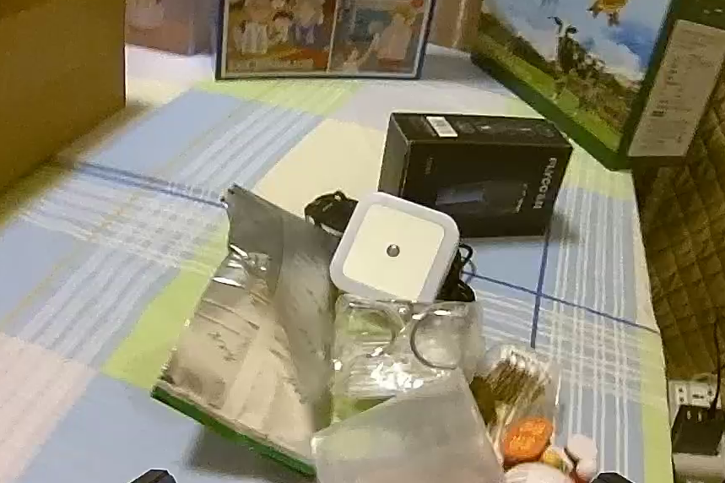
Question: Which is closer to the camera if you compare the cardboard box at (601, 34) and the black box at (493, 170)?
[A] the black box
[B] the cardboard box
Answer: [A]

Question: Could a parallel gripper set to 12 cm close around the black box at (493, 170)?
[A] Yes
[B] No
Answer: [A]

